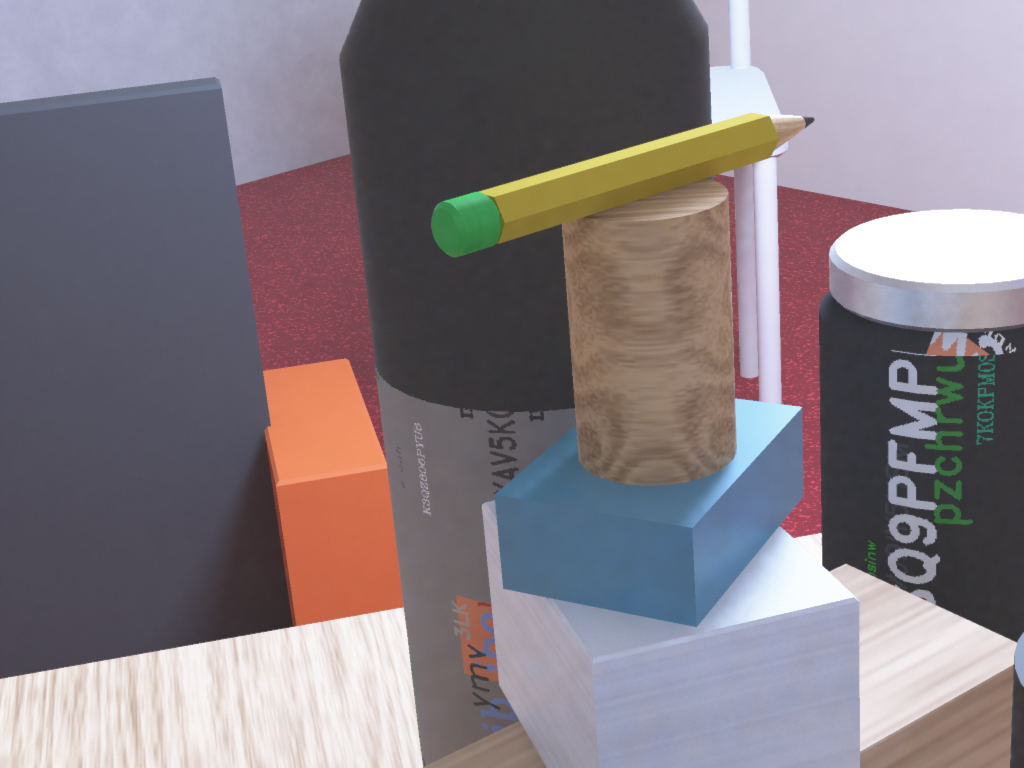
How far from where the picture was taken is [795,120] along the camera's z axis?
34.1cm

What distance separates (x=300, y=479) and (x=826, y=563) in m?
1.18

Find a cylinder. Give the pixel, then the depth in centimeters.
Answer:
[653, 336], 31.6 centimeters

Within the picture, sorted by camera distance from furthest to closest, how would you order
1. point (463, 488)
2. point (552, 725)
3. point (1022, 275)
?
point (1022, 275) > point (463, 488) > point (552, 725)

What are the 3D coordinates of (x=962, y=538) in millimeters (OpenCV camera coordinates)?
(134, 46, 502)

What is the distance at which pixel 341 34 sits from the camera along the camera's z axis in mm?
3874

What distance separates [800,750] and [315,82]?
3.64 m

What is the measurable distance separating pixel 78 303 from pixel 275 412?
0.25 m

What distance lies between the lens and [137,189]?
1.69 m

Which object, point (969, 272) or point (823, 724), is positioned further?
point (969, 272)

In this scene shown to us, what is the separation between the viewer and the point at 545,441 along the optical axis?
0.39m

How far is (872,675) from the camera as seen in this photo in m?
0.39

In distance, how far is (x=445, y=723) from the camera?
44.0 centimetres

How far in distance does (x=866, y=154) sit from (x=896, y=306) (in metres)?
2.84

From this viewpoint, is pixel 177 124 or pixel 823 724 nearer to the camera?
pixel 823 724

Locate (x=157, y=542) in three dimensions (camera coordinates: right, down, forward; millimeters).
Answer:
(-385, 172, 1830)

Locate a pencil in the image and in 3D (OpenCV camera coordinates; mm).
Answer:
[607,181], at (18, -37, 310)

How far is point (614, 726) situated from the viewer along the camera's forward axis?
12.47 inches

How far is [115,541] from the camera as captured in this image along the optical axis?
5.968ft
